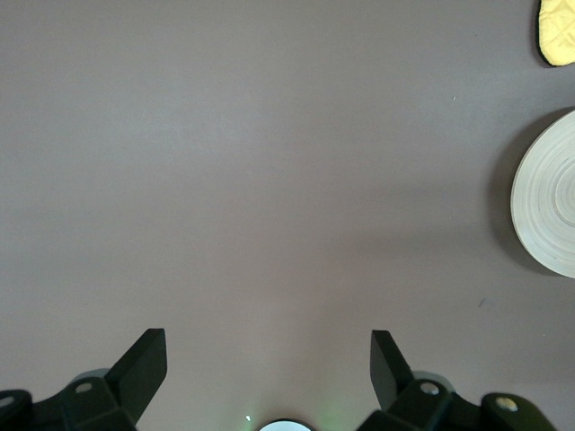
- Which is nearer to us in this shot, pixel [504, 102] or pixel [514, 391]?
= pixel [504, 102]
- Which is nearer to us in this shot, pixel [558, 102] or pixel [42, 370]?
= pixel [558, 102]
- What's the distance from my viewpoint to pixel [287, 252]? [centimetres] Roughly is fine. Number only.
= 64
